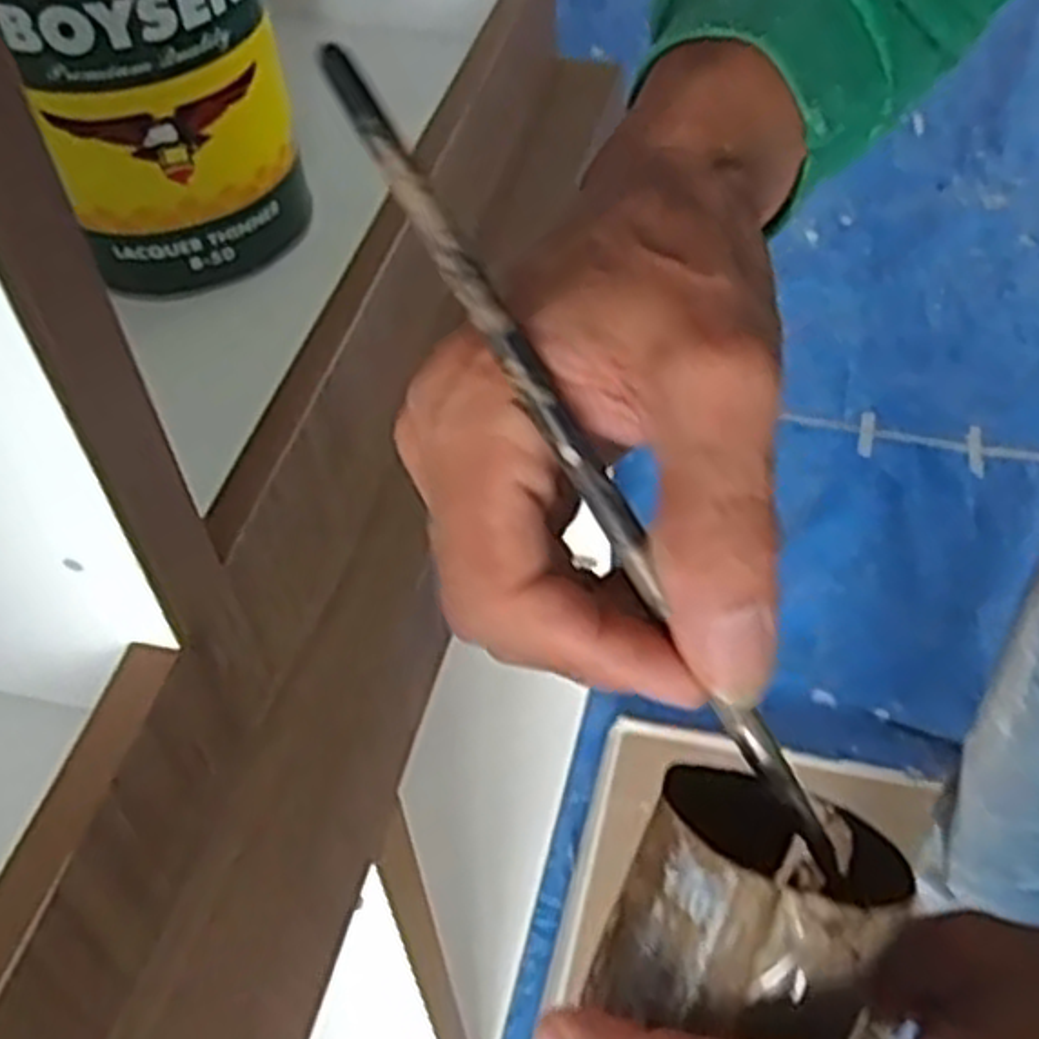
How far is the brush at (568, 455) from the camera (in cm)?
23.3
